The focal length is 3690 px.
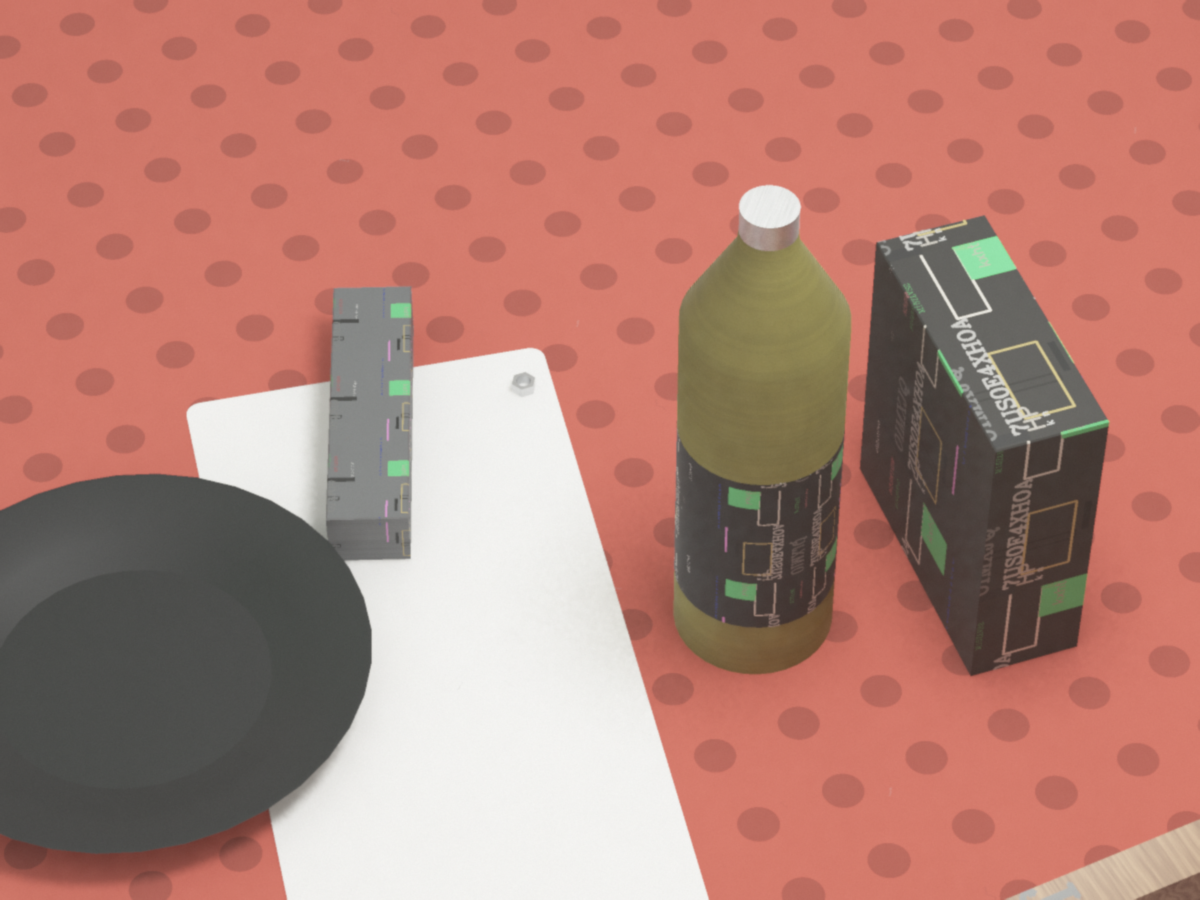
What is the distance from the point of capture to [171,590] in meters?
2.050

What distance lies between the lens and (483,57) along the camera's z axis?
235.5cm

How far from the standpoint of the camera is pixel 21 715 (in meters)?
1.991

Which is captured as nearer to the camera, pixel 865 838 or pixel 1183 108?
pixel 865 838

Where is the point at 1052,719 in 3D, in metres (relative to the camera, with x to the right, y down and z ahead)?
(0.244, 0.145, 1.993)

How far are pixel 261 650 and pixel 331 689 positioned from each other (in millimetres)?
56

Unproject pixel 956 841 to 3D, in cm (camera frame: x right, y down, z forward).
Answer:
(18.7, 20.5, 193.8)

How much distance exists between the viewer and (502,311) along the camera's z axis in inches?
86.70

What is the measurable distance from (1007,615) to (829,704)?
0.108 metres

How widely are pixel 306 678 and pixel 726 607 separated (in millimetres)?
231

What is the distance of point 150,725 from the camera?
198.6 centimetres

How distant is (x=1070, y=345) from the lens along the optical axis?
2181 millimetres

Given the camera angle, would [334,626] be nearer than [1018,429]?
No

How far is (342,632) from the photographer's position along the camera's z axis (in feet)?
6.599

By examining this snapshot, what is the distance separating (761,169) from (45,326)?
17.71 inches

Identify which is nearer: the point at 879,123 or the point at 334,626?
the point at 334,626

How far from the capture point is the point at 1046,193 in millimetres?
2269
